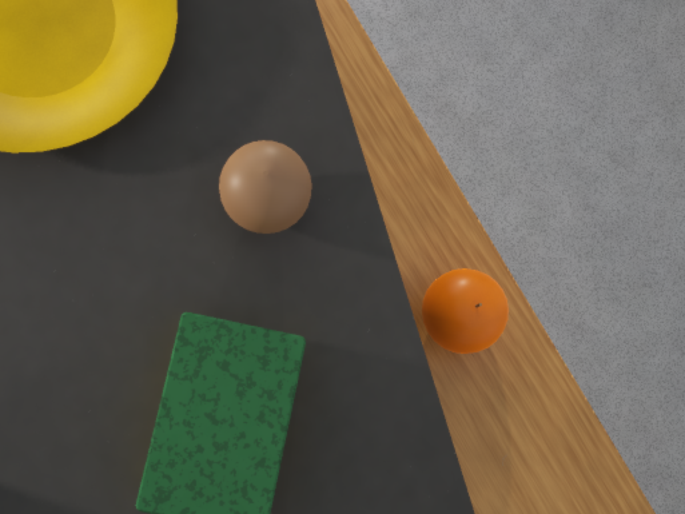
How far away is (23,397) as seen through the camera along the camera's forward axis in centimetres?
31.0

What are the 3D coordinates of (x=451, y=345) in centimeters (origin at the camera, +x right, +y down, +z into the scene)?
(8.9, 7.2, 55.2)

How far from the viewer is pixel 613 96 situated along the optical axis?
4.453ft

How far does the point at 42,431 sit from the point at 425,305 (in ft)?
1.09

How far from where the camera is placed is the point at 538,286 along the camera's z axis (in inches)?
49.77

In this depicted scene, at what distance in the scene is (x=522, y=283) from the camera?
1.26 metres

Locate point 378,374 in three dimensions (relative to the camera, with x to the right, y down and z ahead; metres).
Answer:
(0.018, 0.057, 0.330)

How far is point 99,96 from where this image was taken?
0.33 m

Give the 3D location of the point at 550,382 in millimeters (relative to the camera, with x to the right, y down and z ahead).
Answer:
(184, 111, 602)

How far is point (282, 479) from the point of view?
316 mm

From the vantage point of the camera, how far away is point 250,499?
287 mm

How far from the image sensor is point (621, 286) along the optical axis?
1282mm

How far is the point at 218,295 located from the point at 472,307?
26.7 cm

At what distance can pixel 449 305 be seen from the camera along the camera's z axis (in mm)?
544

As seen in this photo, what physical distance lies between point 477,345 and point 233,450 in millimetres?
302
